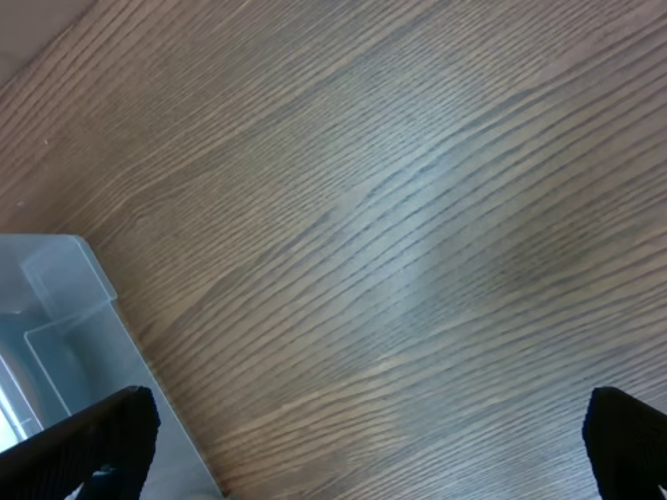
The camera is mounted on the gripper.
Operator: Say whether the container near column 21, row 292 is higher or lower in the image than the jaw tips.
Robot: higher
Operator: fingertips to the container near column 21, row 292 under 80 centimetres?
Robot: yes
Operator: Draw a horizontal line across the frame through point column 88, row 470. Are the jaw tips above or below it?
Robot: above
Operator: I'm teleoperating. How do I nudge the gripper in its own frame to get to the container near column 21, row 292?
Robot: 27.3 centimetres left, 10.7 centimetres down and 23.3 centimetres forward
